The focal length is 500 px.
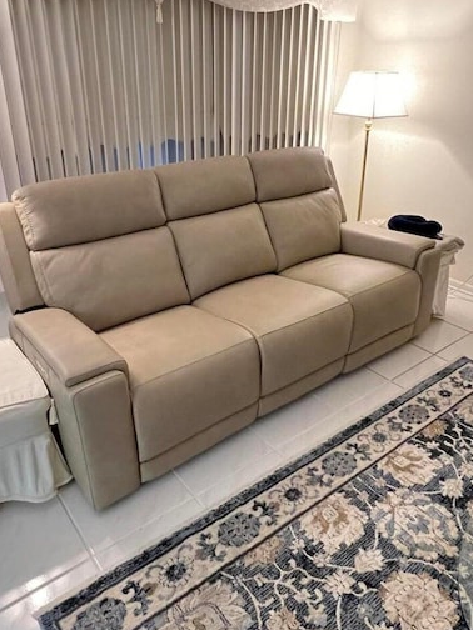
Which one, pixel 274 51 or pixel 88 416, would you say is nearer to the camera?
pixel 88 416

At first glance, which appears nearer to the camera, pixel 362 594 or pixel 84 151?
pixel 362 594

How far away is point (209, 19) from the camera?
2.74 meters

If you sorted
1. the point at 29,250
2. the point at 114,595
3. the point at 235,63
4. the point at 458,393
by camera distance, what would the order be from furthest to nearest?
the point at 235,63
the point at 458,393
the point at 29,250
the point at 114,595

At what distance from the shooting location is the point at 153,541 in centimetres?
168

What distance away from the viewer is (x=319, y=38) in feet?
10.9

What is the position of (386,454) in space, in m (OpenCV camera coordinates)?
(0.60, 0.55, 2.03)

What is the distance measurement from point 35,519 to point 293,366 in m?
1.11

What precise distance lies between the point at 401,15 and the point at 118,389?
123 inches

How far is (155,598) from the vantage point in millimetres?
1517

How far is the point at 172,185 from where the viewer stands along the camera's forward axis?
239 centimetres

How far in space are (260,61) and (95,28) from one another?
1107 mm

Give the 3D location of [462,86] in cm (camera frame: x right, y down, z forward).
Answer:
(140, -143, 303)

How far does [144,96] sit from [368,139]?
1.79m

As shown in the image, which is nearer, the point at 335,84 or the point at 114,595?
the point at 114,595

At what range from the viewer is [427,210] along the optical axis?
346 cm

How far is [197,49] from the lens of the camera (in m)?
2.75

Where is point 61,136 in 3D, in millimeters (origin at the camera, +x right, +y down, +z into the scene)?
(-880, -903, 2464)

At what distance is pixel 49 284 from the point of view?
2.02m

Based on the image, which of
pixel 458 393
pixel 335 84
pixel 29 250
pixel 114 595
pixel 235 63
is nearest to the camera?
pixel 114 595

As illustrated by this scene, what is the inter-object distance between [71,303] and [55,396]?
0.47 meters

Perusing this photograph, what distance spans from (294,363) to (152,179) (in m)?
1.09

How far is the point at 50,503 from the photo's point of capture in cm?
183
